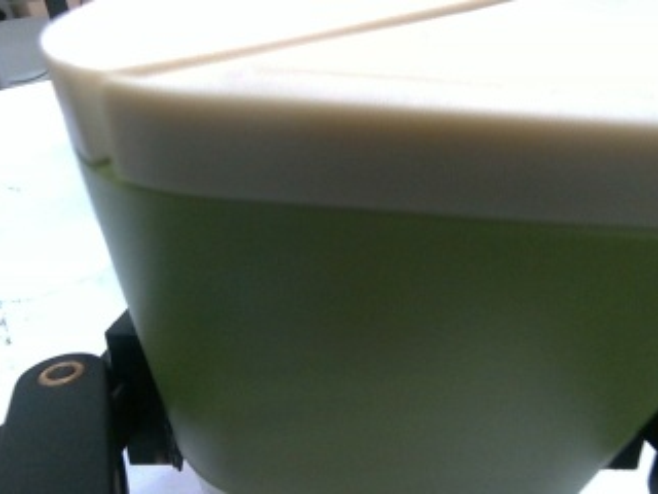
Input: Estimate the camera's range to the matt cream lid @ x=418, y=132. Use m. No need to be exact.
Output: ~0.04 m.
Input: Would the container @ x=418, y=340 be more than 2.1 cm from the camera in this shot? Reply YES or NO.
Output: YES.
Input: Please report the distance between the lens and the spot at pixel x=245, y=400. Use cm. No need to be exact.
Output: ~6 cm.
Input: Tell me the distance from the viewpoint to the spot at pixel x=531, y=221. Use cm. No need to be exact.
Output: ~4 cm.
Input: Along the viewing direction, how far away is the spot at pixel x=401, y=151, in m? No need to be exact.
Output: ~0.04 m.
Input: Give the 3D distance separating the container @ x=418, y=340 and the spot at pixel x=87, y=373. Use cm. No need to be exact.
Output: ~5 cm.
